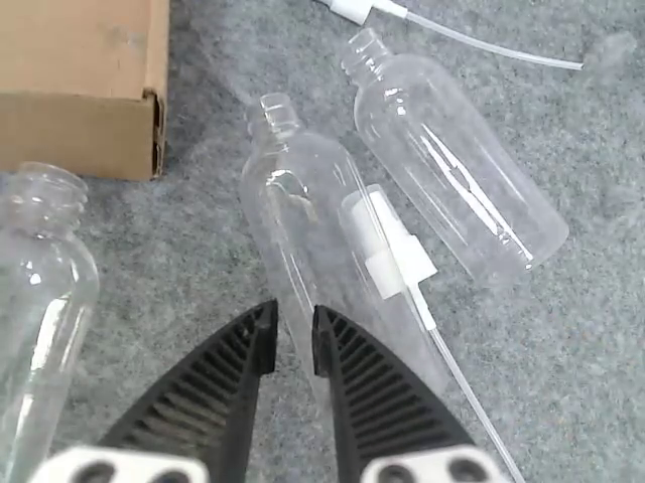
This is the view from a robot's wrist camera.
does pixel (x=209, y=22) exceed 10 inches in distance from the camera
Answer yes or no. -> No.
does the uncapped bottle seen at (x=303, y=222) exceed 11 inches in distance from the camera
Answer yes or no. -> No.
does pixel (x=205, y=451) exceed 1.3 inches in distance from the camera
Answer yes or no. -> Yes.
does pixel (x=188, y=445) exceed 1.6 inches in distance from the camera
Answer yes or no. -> Yes.
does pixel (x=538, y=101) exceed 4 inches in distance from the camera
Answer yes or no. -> Yes.
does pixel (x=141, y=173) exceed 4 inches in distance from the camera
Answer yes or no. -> Yes.
